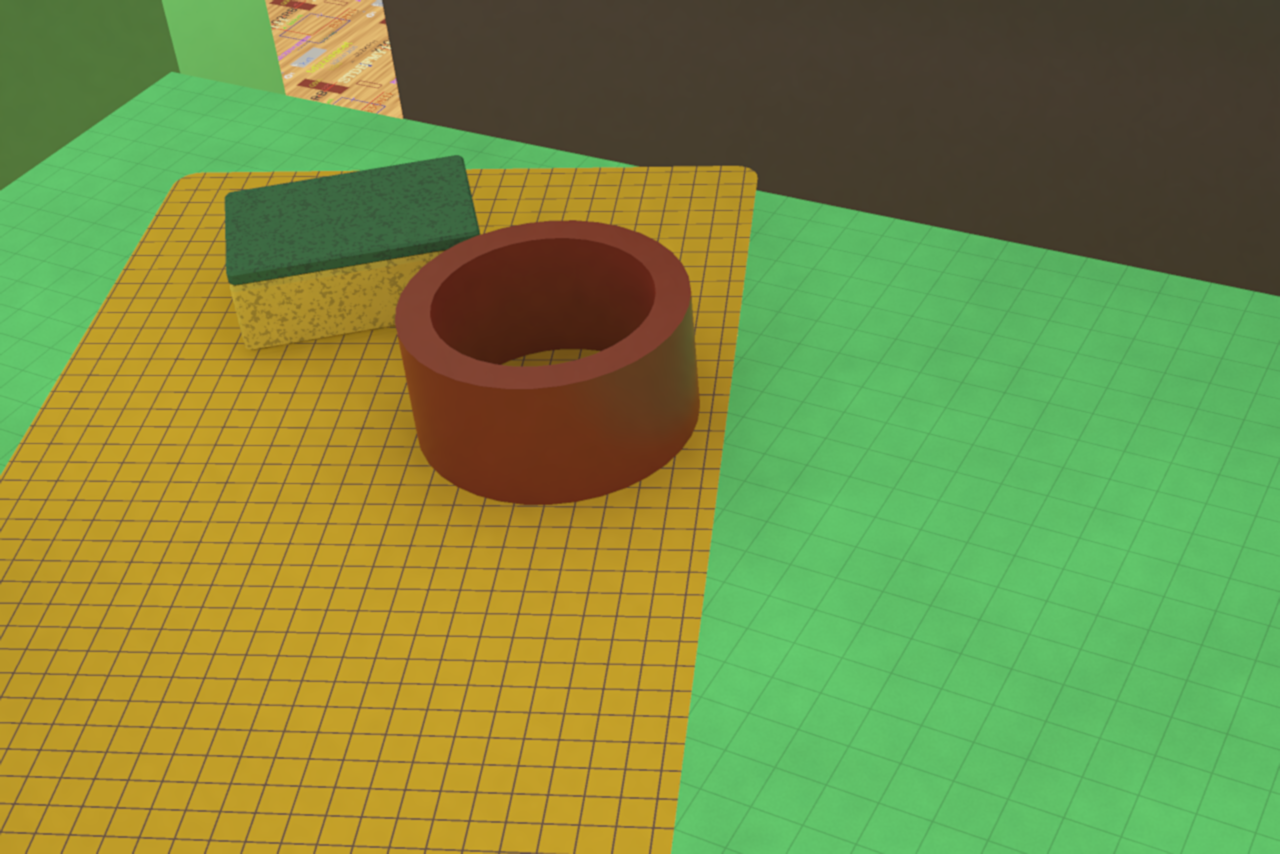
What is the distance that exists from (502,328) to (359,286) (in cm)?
5.9

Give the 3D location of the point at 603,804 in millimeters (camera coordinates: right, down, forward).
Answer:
(-10, 104, 516)

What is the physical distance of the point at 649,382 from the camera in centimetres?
60.6

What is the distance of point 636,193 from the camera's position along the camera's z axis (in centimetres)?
77.1

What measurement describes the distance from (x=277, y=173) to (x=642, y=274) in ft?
0.767

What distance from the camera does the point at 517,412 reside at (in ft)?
1.955

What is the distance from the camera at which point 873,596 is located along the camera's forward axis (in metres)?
0.573

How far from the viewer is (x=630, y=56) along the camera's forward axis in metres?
0.988

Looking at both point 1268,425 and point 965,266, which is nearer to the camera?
point 1268,425

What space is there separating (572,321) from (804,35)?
12.25 inches

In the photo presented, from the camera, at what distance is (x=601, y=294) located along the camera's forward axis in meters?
0.668

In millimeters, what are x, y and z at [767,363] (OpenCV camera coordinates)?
(46, -23, 671)

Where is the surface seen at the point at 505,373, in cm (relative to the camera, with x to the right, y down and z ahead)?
(-4.3, -1.7, 59.7)

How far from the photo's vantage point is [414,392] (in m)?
0.623

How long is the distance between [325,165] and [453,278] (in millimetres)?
188

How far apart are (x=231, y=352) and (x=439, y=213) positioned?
94mm

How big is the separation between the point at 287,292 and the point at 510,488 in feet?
0.434

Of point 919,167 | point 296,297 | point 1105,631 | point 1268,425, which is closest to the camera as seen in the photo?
point 1105,631

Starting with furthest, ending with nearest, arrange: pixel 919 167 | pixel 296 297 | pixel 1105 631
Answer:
1. pixel 919 167
2. pixel 296 297
3. pixel 1105 631

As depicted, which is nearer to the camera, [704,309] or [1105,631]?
[1105,631]

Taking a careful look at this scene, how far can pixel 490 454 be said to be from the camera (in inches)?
24.03

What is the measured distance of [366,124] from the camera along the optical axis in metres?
0.837
